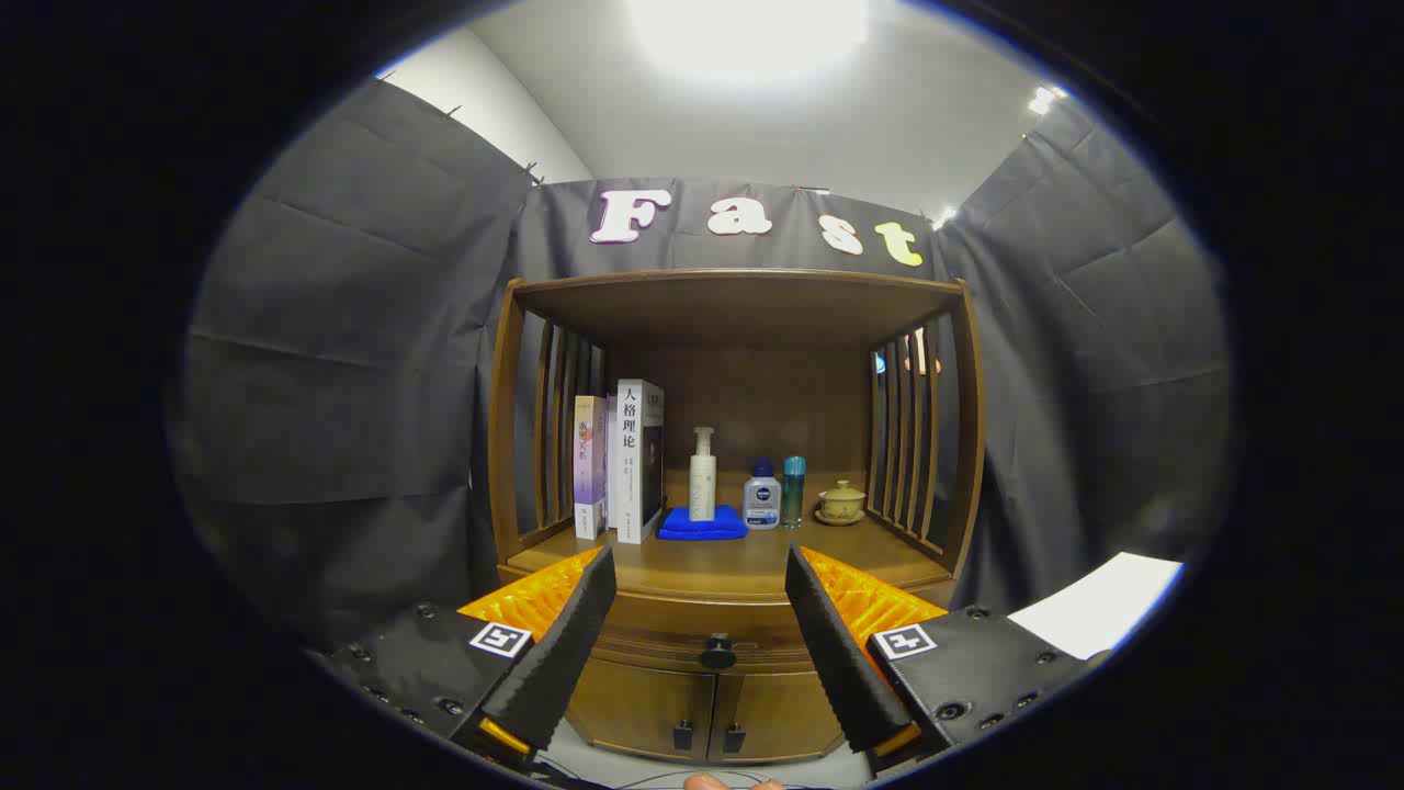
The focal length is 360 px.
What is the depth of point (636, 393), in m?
0.515
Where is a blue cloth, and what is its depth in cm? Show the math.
Position in the image: (680, 528)
Edges: (664, 522), (742, 522)
Apparent span = 742 - 664 = 78 px
Actual span: about 12.9 cm
Distance = focal length * actual span / apparent span = 360 * 12.9 / 78 = 59.5 cm
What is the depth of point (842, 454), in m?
0.736
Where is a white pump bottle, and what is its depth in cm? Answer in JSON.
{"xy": [704, 462], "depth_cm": 61.9}
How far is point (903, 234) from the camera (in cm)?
109.6
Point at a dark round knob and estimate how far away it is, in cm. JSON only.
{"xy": [719, 656], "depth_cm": 31.7}
